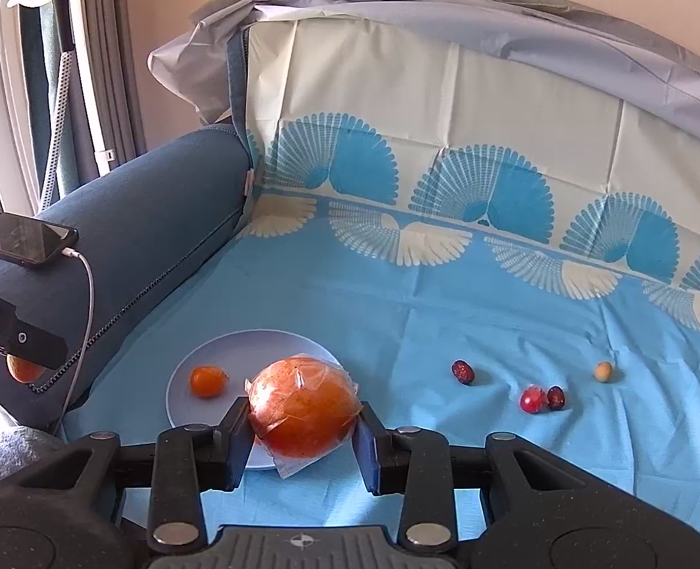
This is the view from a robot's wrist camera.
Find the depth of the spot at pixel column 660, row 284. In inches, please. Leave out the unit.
26.0
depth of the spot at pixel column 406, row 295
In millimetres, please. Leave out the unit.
610
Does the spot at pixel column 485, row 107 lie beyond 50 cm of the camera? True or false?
true
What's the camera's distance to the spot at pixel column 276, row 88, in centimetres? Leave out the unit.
73.0
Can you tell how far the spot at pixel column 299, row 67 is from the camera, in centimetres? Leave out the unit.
70.7
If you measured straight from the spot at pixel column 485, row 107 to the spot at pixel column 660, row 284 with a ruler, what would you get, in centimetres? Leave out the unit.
46.2
